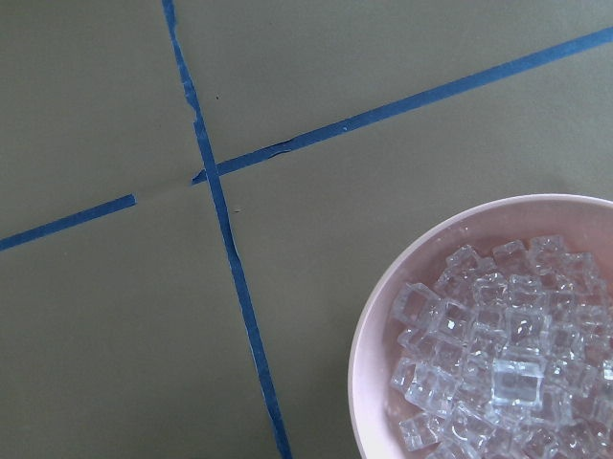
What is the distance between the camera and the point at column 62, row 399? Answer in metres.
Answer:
0.382 m.
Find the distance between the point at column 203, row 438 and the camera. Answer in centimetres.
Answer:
35.6 cm.
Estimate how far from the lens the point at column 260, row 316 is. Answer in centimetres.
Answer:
35.2 cm.
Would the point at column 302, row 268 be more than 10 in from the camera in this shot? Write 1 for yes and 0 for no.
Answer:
1
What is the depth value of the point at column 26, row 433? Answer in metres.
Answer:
0.387 m.
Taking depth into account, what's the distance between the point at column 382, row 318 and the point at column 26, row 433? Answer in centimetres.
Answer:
33.7 cm.
